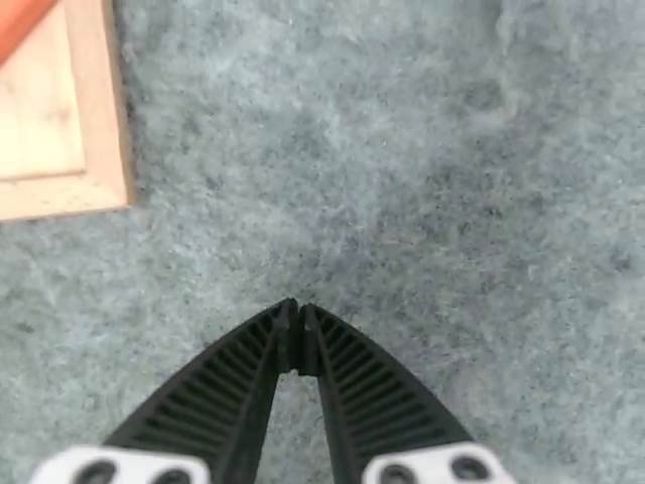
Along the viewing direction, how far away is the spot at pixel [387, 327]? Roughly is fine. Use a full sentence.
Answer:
The spot at pixel [387, 327] has a depth from the camera of 6 inches.
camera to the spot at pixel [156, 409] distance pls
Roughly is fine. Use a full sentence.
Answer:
From where the picture was taken, the spot at pixel [156, 409] is about 3 inches away.
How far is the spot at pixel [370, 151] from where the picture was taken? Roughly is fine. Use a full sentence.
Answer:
In this image, the depth of the spot at pixel [370, 151] is roughly 5 inches.
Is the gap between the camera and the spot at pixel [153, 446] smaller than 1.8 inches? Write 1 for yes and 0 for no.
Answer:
0
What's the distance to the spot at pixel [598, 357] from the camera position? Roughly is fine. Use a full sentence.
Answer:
Looking through the camera, the spot at pixel [598, 357] is about 6 inches away.
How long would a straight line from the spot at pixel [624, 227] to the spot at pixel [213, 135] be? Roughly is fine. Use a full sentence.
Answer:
A string stretched from the spot at pixel [624, 227] to the spot at pixel [213, 135] would measure 5 inches.
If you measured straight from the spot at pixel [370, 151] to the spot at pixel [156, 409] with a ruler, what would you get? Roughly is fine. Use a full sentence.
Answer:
A string stretched from the spot at pixel [370, 151] to the spot at pixel [156, 409] would measure 4 inches.
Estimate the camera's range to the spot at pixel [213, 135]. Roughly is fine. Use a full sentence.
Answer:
Along the camera's viewing axis, the spot at pixel [213, 135] is 5 inches out.
